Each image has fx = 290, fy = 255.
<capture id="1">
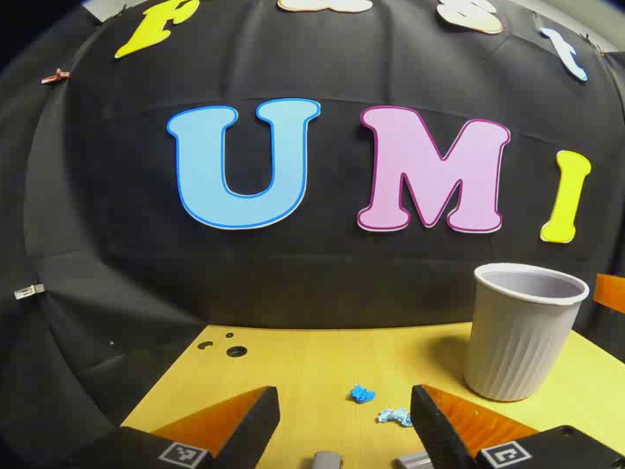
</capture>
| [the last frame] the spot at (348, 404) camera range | 422 millimeters |
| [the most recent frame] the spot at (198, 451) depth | 64 millimeters |
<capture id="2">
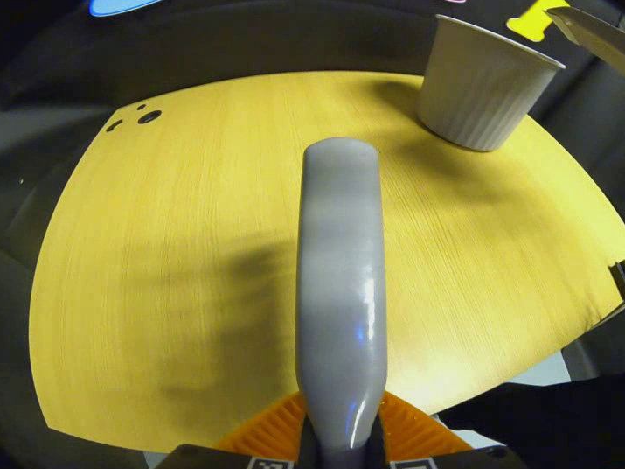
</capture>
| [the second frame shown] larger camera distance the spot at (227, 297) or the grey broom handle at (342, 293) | The spot at (227, 297) |
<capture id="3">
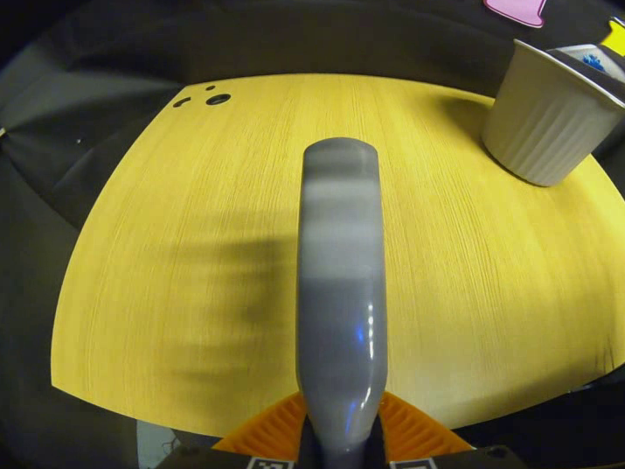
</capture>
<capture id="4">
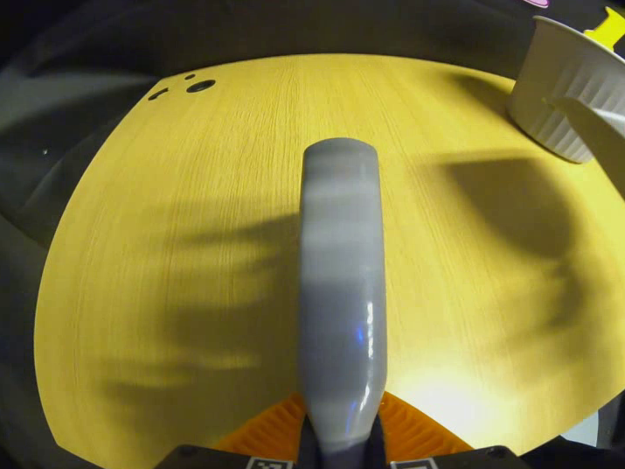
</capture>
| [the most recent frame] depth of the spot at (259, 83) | 379 millimeters |
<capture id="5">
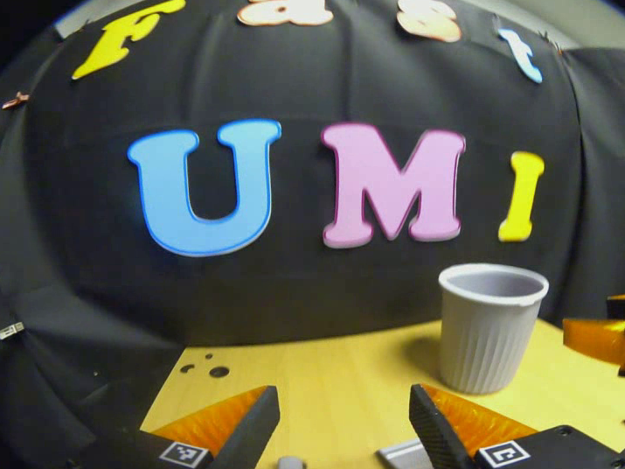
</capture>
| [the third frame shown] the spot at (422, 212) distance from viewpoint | 325 millimeters |
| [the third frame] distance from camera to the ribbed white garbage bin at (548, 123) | 256 millimeters |
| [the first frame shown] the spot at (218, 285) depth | 665 millimeters |
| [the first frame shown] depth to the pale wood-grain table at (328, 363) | 569 millimeters |
